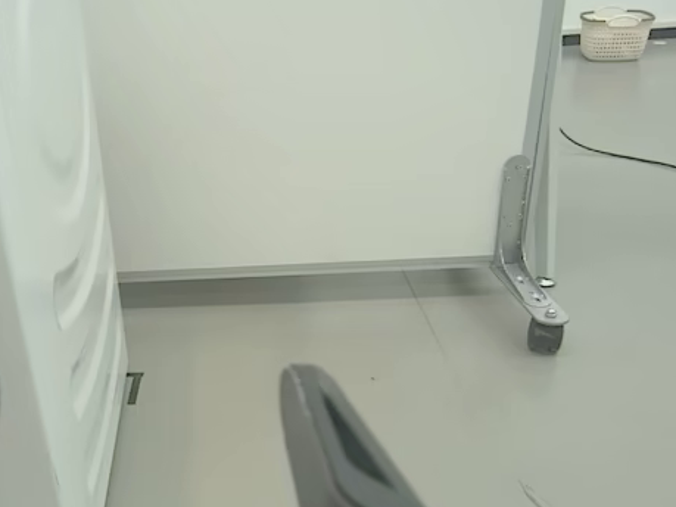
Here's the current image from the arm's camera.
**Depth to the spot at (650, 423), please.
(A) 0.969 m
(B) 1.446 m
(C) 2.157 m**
A

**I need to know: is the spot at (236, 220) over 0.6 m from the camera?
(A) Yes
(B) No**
A

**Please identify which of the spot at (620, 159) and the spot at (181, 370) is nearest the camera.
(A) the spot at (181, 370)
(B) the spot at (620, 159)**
A

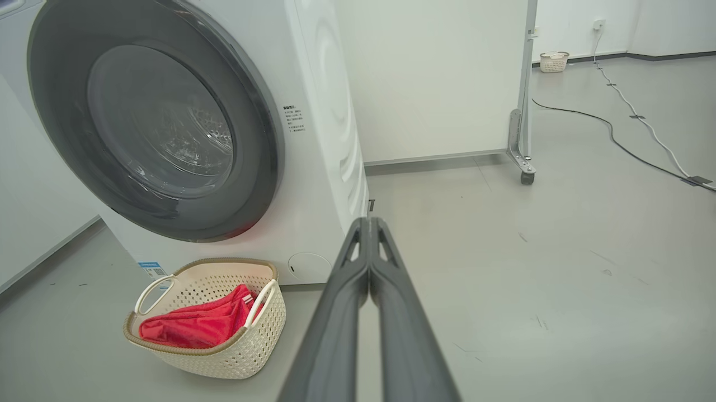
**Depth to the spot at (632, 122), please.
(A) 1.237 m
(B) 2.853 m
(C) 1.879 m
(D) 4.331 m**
A

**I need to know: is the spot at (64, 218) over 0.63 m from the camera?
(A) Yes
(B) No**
A

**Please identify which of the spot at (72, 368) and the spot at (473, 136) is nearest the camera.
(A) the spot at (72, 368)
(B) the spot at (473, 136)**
A

